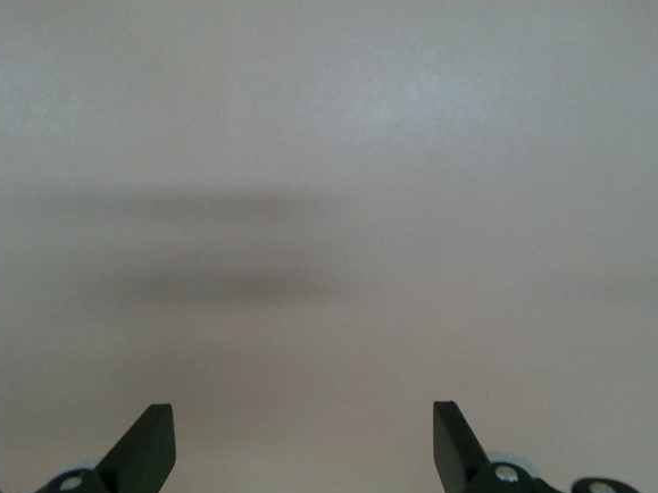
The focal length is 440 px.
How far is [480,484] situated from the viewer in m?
0.100

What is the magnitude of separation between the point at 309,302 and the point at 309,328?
0.111 ft

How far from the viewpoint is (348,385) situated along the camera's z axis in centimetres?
55.6

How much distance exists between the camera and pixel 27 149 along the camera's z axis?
1.615 ft

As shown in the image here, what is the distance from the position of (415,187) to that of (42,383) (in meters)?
0.523

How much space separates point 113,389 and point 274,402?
0.675ft

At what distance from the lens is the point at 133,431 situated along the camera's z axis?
0.129 metres

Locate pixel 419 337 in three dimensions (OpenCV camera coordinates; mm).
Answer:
(112, 113, 540)

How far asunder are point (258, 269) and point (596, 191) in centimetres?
40.2

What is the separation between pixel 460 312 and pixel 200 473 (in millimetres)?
404

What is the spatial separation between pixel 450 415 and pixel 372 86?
409mm

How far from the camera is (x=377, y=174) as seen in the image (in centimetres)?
49.6

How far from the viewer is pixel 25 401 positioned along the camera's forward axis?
0.562 metres

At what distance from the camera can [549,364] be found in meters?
0.548

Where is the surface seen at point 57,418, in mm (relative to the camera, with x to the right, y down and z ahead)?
(-351, 223, 567)

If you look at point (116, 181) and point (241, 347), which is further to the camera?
point (241, 347)

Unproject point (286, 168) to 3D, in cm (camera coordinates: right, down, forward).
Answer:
(-4.7, -8.7, 49.5)

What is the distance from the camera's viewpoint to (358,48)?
0.466 m

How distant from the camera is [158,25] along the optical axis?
1.516ft

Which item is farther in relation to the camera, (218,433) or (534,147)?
(218,433)

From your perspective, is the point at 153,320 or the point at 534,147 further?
the point at 153,320
